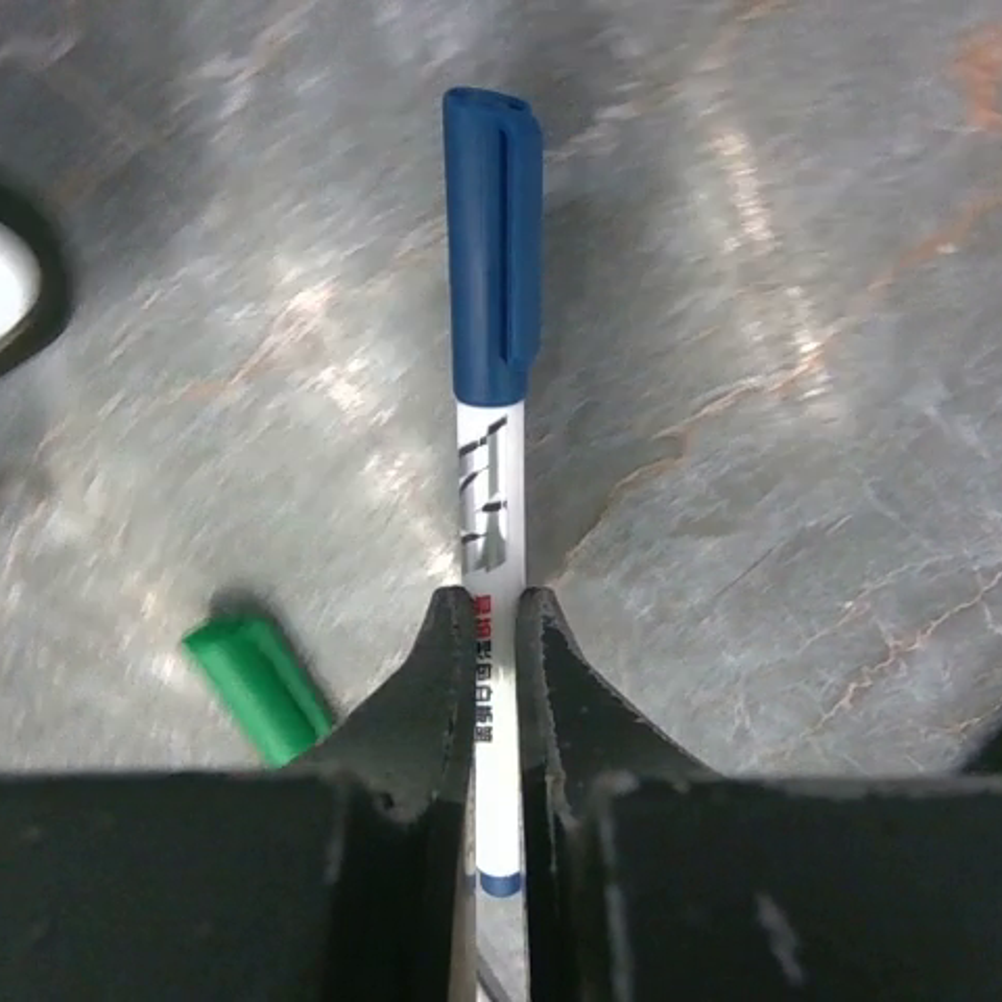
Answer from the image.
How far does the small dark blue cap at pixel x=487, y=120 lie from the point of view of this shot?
11.1 centimetres
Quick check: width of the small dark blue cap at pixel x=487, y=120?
1.2 centimetres
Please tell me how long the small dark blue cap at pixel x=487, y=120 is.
4.0 centimetres
